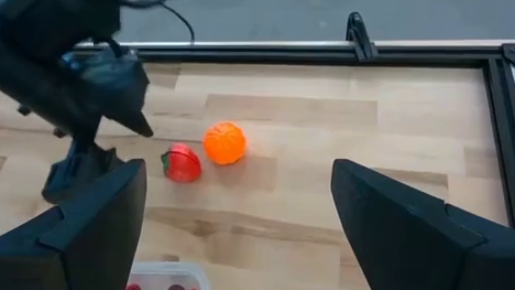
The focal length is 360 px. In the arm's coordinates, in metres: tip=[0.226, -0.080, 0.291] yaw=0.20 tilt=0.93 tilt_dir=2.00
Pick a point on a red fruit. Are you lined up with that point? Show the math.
Red fruit: pixel (182, 163)
Where the gripper would land, going straight down: (313, 281)
Error right in the picture ≈ -0.134 m
Error up in the picture ≈ 0.128 m
Picture right, in the arm's axes = (cos(yaw), sin(yaw)) = (cos(0.20), sin(0.20)) = (0.980, 0.199)
Picture up, in the arm's axes = (-sin(yaw), cos(yaw)) = (-0.199, 0.980)
Move = error right × picture right + error up × picture up = -0.134 × (0.980, 0.199) + 0.128 × (-0.199, 0.980) = (-0.157, 0.099) m
Target = tip + move = (0.226, -0.080) + (-0.157, 0.099) = (0.069, 0.019) m
Distance to move = √((-0.157)² + 0.099²) = 0.186 m
Lined up (within 0.02 m)? 0.186 ≥ 0.02, so no
